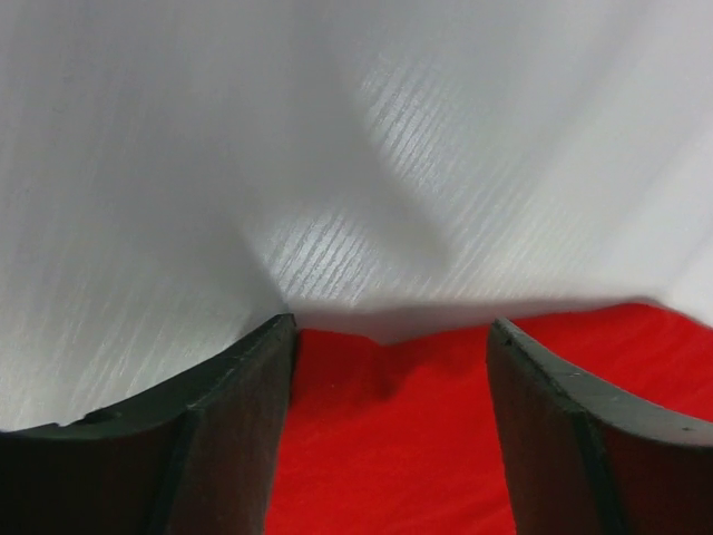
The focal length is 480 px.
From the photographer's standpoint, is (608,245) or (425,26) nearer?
(425,26)

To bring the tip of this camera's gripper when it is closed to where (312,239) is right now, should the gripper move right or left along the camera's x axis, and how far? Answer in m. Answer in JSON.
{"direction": "left", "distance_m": 0.022}

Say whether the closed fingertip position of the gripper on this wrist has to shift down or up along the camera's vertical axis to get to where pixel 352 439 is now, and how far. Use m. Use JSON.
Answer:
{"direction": "down", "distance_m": 0.048}

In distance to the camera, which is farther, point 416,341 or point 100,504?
point 416,341

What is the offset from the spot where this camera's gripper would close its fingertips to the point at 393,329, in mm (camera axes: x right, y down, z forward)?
(4, 2, 20)

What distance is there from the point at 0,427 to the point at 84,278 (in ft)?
0.193

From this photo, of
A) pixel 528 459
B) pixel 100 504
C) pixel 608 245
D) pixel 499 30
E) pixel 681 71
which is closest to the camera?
pixel 100 504

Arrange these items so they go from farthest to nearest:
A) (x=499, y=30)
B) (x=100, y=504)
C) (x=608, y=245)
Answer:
(x=608, y=245)
(x=499, y=30)
(x=100, y=504)

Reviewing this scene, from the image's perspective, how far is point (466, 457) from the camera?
0.218 m

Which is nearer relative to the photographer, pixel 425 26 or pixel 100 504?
pixel 100 504

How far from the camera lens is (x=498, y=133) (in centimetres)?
13.8

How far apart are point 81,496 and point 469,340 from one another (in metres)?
0.145

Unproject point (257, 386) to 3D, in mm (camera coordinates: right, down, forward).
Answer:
(-22, 27, 112)

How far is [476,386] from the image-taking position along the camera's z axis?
19.2cm

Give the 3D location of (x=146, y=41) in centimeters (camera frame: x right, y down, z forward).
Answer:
(-4.4, -4.8, 10.4)

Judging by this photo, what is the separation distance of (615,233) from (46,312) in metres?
0.186

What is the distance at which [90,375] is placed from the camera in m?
0.146

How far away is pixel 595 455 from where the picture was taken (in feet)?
0.221

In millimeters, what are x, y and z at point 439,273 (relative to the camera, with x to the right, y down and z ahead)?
(28, 2, 161)

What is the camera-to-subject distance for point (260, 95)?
11.5 cm

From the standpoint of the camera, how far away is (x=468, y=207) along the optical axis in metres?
0.149

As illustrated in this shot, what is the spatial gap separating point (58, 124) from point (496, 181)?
11.5 cm

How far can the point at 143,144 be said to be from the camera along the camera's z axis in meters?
0.115

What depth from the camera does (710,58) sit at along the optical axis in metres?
0.143

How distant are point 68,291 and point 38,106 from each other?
48 mm

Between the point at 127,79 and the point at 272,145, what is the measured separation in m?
0.034

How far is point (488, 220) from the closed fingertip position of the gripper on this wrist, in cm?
4.8
